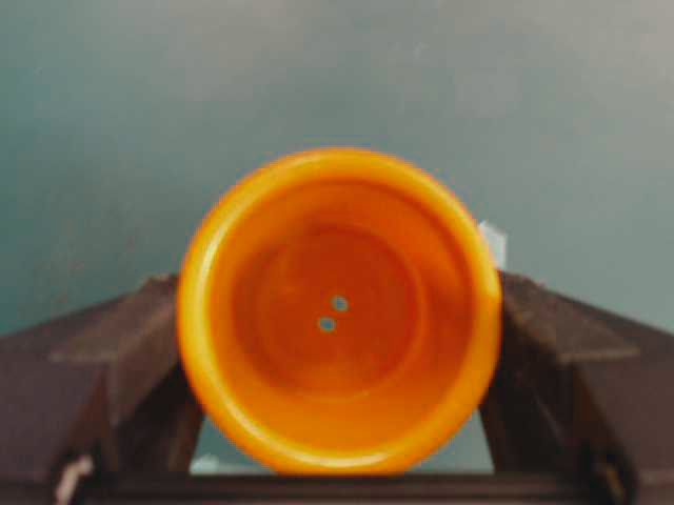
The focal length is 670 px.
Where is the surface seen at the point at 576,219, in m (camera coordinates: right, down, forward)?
(0.110, -0.013, 0.292)

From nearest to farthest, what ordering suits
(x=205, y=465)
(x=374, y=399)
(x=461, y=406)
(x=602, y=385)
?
(x=602, y=385)
(x=461, y=406)
(x=374, y=399)
(x=205, y=465)

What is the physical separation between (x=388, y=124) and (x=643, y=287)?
0.132m

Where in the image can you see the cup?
(337, 317)

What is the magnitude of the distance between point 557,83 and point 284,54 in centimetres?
12.4

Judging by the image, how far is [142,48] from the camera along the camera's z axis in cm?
29.9

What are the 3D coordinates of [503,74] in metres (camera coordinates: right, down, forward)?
(0.081, -0.079, 0.302)

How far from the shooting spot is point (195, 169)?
0.291 m

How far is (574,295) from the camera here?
28.8 centimetres

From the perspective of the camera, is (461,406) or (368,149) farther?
(368,149)

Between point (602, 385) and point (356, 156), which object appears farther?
point (356, 156)

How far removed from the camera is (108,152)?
29.1 centimetres

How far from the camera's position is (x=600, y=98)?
0.301 m

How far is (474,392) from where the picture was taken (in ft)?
0.382

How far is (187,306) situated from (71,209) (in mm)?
196

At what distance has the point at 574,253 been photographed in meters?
0.290

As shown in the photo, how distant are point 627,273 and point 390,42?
0.479ft

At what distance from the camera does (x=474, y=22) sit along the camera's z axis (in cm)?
30.6
